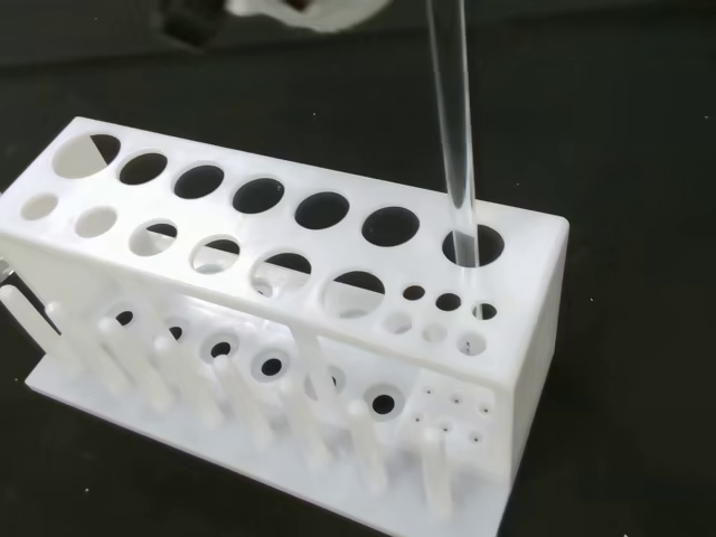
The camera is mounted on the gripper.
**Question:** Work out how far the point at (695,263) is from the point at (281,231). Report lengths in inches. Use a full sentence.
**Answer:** The vector from the point at (695,263) to the point at (281,231) has a length of 7.9 in.

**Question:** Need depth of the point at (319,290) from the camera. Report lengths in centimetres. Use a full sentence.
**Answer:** The camera is separated from the point at (319,290) by 23.5 cm.

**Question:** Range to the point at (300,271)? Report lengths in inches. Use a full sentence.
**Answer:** Measured from the camera, the point at (300,271) is 14.0 in away.

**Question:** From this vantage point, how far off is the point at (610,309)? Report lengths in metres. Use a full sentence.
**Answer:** The range from the camera to the point at (610,309) is 0.318 m.

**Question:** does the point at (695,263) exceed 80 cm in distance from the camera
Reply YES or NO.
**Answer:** NO.

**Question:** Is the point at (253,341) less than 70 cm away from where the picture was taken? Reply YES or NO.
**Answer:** YES.

